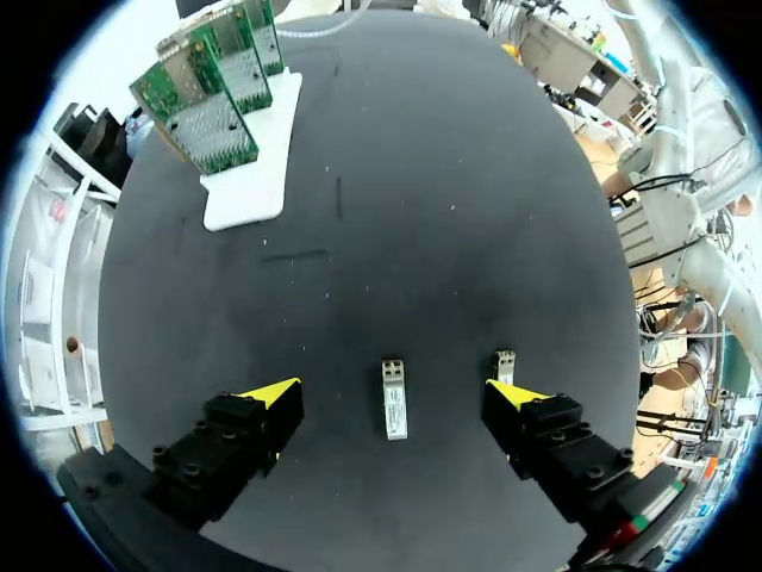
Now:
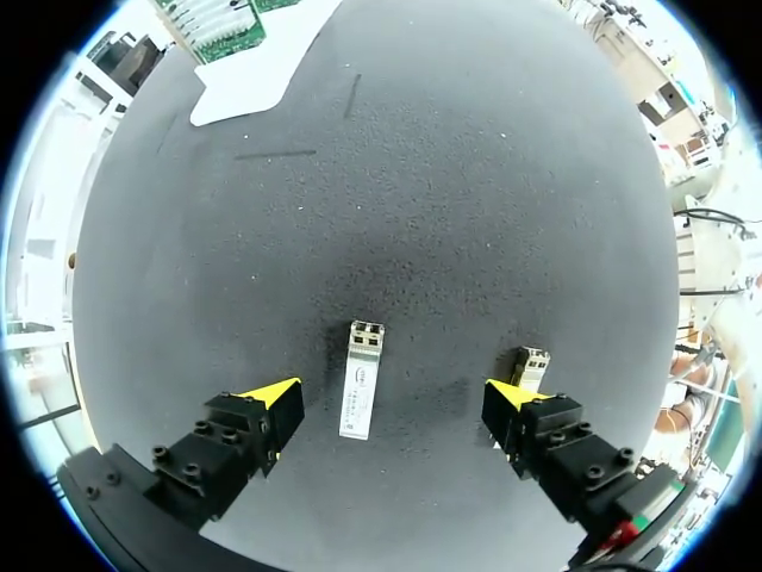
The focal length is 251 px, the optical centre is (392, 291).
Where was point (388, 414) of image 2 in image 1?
[419, 416]
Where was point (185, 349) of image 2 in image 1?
hidden
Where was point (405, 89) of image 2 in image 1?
[375, 185]
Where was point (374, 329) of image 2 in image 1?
[396, 363]
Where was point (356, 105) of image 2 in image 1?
[343, 207]
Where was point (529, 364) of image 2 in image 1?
[500, 362]
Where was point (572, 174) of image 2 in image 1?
[508, 216]
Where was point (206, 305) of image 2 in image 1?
[269, 375]
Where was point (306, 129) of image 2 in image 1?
[312, 232]
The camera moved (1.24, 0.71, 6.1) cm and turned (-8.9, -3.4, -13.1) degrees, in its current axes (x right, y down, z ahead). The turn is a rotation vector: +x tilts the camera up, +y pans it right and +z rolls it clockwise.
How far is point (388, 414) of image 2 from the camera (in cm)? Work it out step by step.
Same point in image 1: (419, 416)
Lens distortion: too large to triangulate
Estimated depth ≈ 10.7 cm
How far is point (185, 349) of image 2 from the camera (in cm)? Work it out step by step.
Same point in image 1: hidden, so can't triangulate
Estimated depth ≈ 10.4 cm
